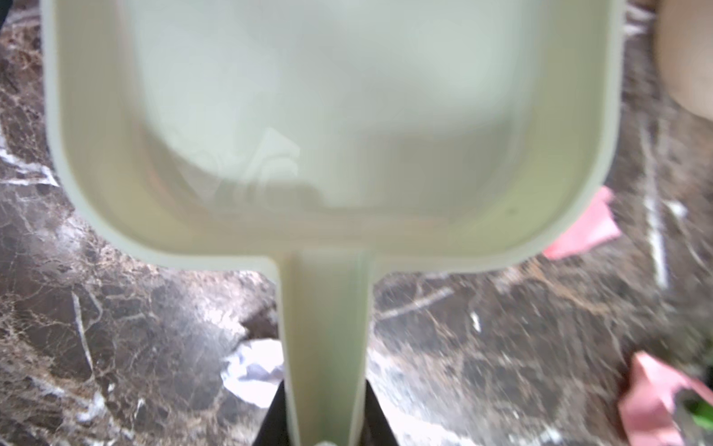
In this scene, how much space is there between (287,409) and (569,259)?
0.176m

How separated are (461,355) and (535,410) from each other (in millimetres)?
57

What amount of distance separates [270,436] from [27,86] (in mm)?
198

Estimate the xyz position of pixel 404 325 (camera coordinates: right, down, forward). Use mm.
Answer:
(26, 55, 177)

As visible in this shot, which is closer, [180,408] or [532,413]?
[180,408]

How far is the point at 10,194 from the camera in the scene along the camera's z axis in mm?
141

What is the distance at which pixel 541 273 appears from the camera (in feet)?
0.604

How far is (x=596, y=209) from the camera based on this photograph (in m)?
0.171

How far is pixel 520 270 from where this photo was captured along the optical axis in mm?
182

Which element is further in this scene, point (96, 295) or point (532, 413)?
point (532, 413)

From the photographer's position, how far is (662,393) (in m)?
0.191

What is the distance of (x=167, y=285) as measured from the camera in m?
0.155

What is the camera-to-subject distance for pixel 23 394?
15.2 cm

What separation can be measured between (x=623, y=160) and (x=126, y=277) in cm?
27.9

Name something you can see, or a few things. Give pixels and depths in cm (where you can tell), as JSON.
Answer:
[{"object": "white scrap", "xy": [251, 372], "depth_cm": 14.4}, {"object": "pale green dustpan", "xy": [322, 102]}]

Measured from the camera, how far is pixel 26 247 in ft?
0.474

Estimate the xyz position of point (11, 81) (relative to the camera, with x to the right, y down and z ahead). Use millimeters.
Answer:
(-177, -68, 136)
